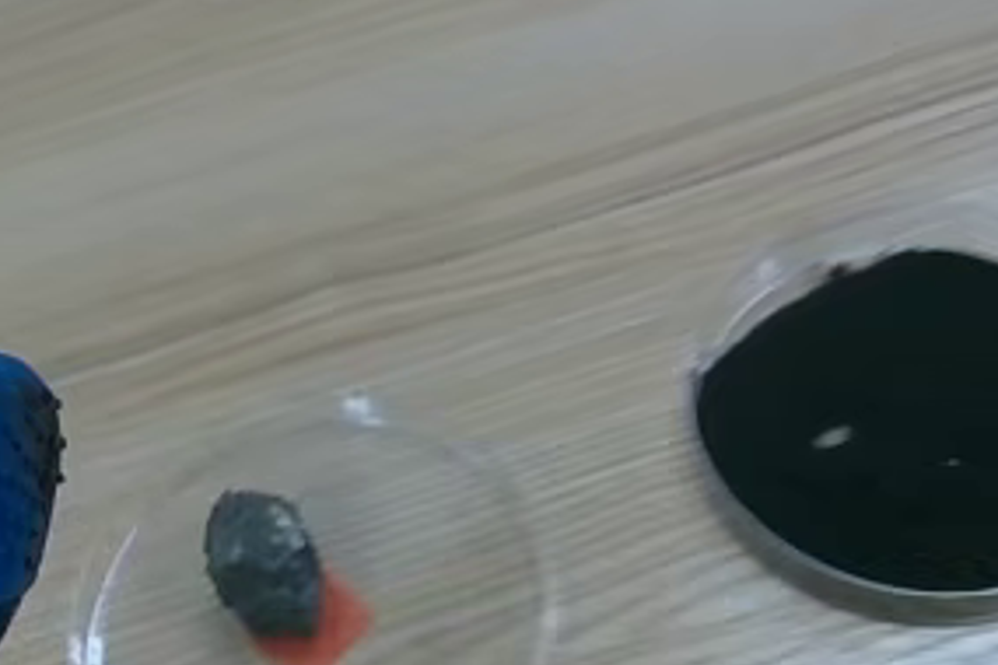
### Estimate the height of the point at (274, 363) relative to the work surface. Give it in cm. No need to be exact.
Its height is 0 centimeters.

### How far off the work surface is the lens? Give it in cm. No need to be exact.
The camera is at 24 centimeters.

